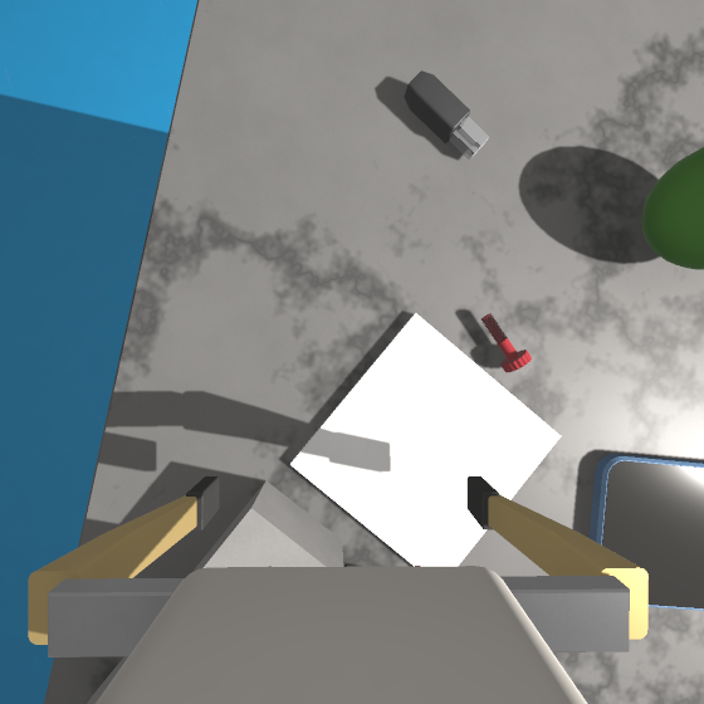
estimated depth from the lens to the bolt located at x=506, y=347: 184 mm.
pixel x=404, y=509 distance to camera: 185 mm.
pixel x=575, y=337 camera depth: 196 mm.
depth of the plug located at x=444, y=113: 179 mm.
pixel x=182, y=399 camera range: 184 mm.
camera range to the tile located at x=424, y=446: 186 mm.
